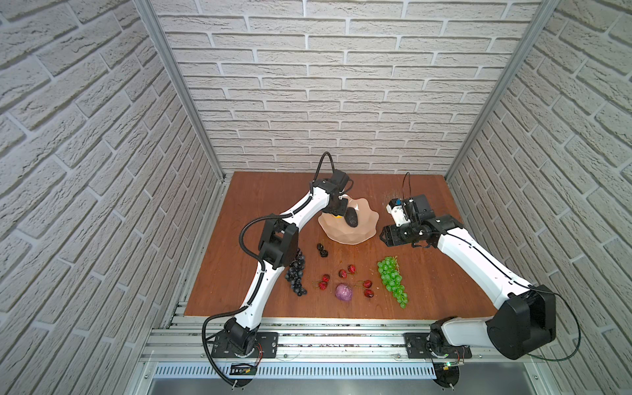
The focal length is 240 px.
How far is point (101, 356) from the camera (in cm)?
59.5
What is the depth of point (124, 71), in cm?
65.0
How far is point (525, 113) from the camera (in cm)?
81.2
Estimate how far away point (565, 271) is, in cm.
66.7
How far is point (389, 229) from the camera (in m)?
0.749
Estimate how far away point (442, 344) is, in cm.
66.9
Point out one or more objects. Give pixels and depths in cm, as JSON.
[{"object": "green grape bunch", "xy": [389, 268], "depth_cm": 88.4}, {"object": "purple fake fig", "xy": [344, 292], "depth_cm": 81.8}, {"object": "black cherry pair", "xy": [323, 253], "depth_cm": 94.1}]
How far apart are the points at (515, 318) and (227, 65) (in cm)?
108.0
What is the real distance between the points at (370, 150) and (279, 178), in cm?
48.3
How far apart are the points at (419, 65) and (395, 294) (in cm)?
83.2
